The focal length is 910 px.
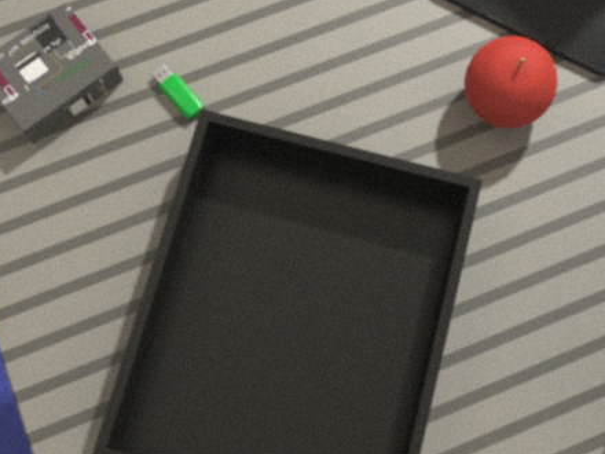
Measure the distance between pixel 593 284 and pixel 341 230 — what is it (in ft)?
0.622

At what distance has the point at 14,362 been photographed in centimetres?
65.9

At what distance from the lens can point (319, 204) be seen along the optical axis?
683mm

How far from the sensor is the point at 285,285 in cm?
66.8

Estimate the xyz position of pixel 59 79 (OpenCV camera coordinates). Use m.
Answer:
(-0.180, -0.110, 0.682)

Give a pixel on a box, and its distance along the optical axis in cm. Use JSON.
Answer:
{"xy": [48, 73], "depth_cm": 68.3}

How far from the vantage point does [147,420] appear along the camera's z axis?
64.5 centimetres

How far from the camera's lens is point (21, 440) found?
1.338m

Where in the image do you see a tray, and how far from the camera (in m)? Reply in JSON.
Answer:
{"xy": [293, 325], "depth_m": 0.661}

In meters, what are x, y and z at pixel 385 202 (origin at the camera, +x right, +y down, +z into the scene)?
(0.062, -0.018, 0.683)

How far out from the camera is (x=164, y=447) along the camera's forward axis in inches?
25.21

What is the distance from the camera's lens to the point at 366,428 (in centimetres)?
64.3

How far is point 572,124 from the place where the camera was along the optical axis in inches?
27.59
